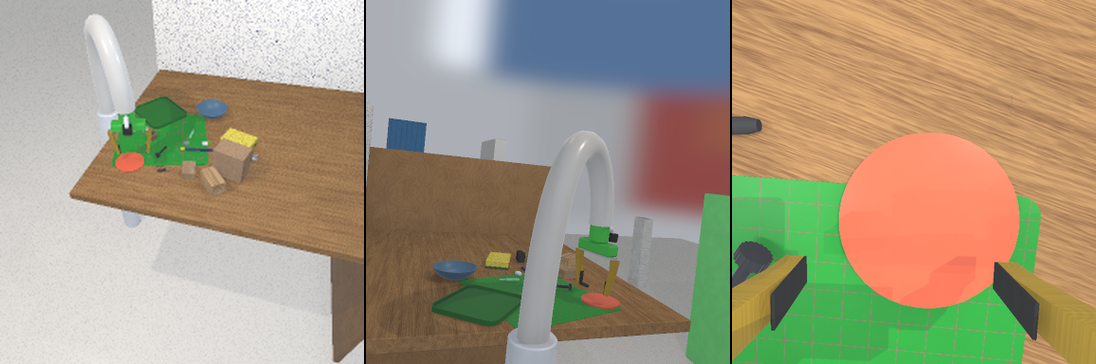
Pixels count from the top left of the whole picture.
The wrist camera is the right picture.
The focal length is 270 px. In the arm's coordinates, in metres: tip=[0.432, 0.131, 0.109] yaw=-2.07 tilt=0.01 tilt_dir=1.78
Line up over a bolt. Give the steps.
Bolt: pixel (748, 262)
Where the gripper would land: (898, 251)
Gap right in the picture ≈ -0.076 m
Gap up in the picture ≈ -0.003 m
Picture right, in the arm's axes = (cos(yaw), sin(yaw)) = (cos(-2.07), sin(-2.07)) = (-0.479, -0.878)
Picture up, in the arm's axes = (-sin(yaw), cos(yaw)) = (0.878, -0.479)
Move = gap right · picture right + gap up · picture up = -0.076 · (-0.479, -0.878) + (-0.003) · (0.878, -0.479) = (0.034, 0.068) m
New position = tip + move = (0.432, 0.131) + (0.034, 0.068) = (0.466, 0.199) m
Distance to move = √(0.034² + 0.068²) = 0.076 m
Already lined up (within 0.02 m)? 0.076 ≥ 0.02, so no
